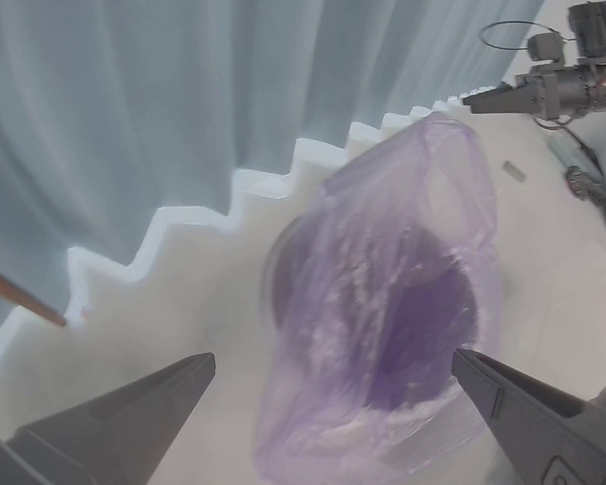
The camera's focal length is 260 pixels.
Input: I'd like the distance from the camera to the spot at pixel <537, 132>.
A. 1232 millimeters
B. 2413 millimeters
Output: A.
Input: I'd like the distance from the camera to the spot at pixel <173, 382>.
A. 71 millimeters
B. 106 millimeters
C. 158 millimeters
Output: A.
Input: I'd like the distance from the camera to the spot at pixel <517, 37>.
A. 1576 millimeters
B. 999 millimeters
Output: B.
